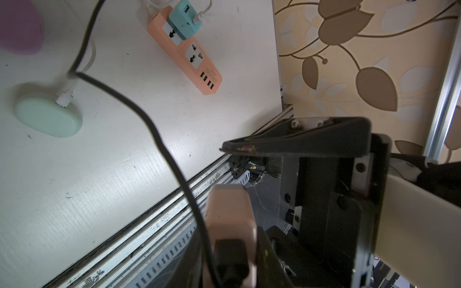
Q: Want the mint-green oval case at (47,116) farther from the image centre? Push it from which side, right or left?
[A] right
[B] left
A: A
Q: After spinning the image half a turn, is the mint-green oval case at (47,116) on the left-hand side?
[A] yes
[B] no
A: B
